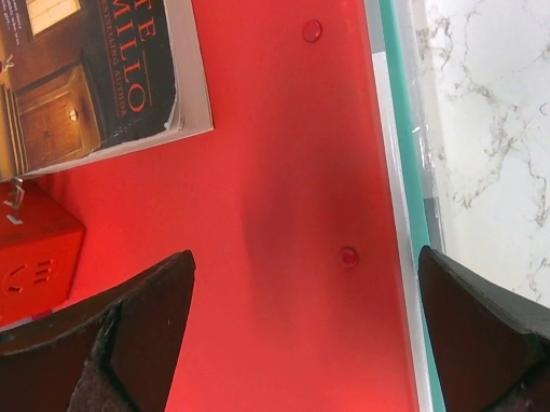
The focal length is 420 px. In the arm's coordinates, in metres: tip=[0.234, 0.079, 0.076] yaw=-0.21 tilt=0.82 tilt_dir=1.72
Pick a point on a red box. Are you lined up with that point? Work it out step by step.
Red box: at (16, 269)
Where the gripper would land if it went straight down: (325, 245)
Error right in the image ≈ -0.169 m
Error up in the image ≈ -0.024 m
Image right, in the arm's axes = (cos(yaw), sin(yaw)) = (cos(-0.21), sin(-0.21)) = (0.978, -0.208)
Image up, in the arm's axes = (-sin(yaw), cos(yaw)) = (0.208, 0.978)
Move = error right × image right + error up × image up = -0.169 × (0.978, -0.208) + (-0.024) × (0.208, 0.978) = (-0.170, 0.012) m
Goal = tip + move = (0.234, 0.079) + (-0.170, 0.012) = (0.064, 0.091) m
Length of the move = √((-0.170)² + 0.012²) = 0.170 m
Lined up (within 0.02 m)? 0.170 ≥ 0.02, so no
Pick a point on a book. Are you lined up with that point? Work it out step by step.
Book: at (81, 70)
Where the gripper would land if it went straight down: (325, 245)
Error right in the image ≈ -0.123 m
Error up in the image ≈ 0.077 m
Image right, in the arm's axes = (cos(yaw), sin(yaw)) = (cos(-0.21), sin(-0.21)) = (0.978, -0.208)
Image up, in the arm's axes = (-sin(yaw), cos(yaw)) = (0.208, 0.978)
Move = error right × image right + error up × image up = -0.123 × (0.978, -0.208) + 0.077 × (0.208, 0.978) = (-0.104, 0.101) m
Goal = tip + move = (0.234, 0.079) + (-0.104, 0.101) = (0.130, 0.180) m
Length of the move = √((-0.104)² + 0.101²) = 0.145 m
Lined up (within 0.02 m)? 0.145 ≥ 0.02, so no
